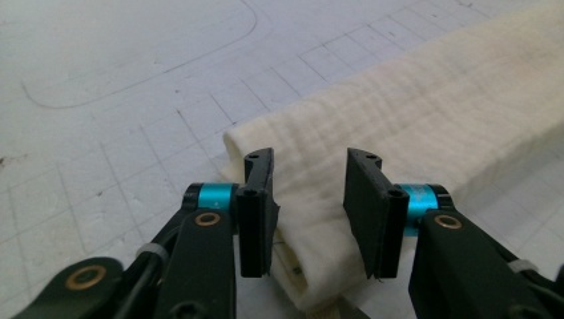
Query: Along the viewing direction, how far away is the cloth at 431,105? Answer in a sentence.
Result: The estimated depth of the cloth at 431,105 from the camera is 13.9 cm.
Query: Which of these two is further from the camera: the surface at 188,227, the surface at 80,217? Answer in a sentence.
Result: Between the surface at 188,227 and the surface at 80,217, the more distant from the lens is the surface at 80,217.
Query: Looking at this photo, what's the depth of the surface at 148,73? Answer in a sentence.
Result: The z-distance from the camera to the surface at 148,73 is 16.5 cm.
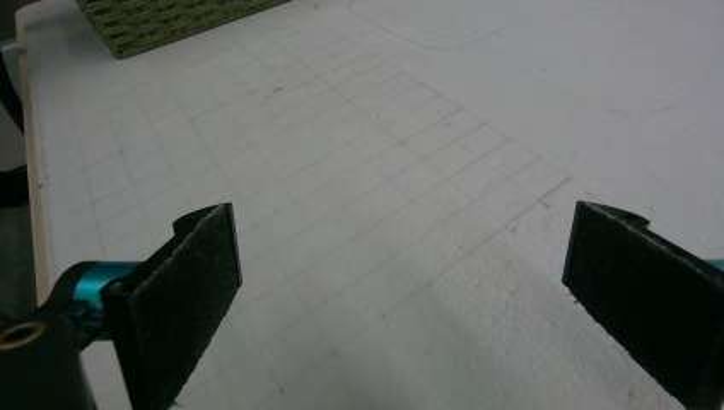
Query: Along the viewing direction, how far away is the white gridded mat at 410,154? Answer in a sentence.
Result: The estimated depth of the white gridded mat at 410,154 from the camera is 21.0 cm.
Query: Which of these two is further from the camera: the surface at 649,298, the surface at 347,238? Answer in a sentence.
Result: Between the surface at 649,298 and the surface at 347,238, the more distant from the lens is the surface at 347,238.
Query: Looking at this photo, what's the depth of the surface at 388,210? Answer in a sentence.
Result: The z-distance from the camera to the surface at 388,210 is 18.6 cm.
